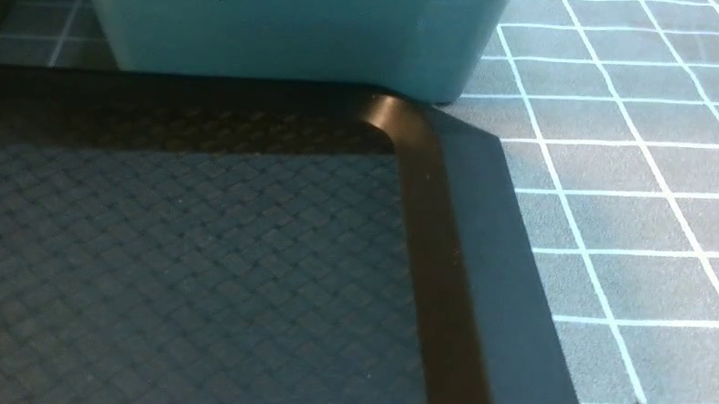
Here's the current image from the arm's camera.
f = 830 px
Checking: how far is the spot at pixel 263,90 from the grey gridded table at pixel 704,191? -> approximately 0.210 meters
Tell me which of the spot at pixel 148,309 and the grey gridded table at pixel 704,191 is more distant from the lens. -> the grey gridded table at pixel 704,191
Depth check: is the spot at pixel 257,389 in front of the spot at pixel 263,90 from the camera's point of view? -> yes
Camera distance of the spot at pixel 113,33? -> approximately 0.385 meters
